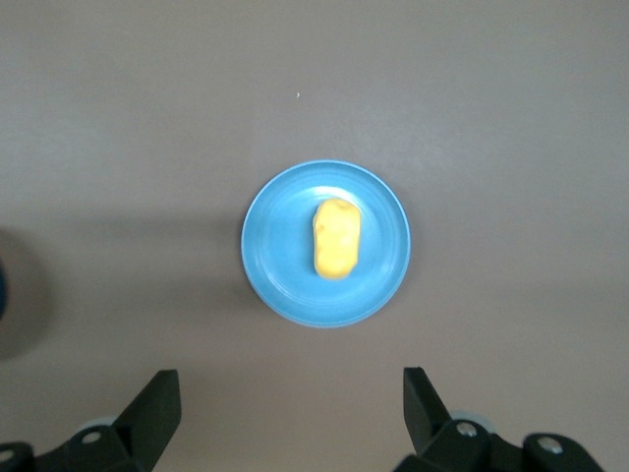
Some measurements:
Prompt: To reach the yellow potato, what x, y, z offset in m should be added to the fingertip position? Axes are the camera's: x right, y down, z forward.
Response: (0.034, -0.081, 0.263)

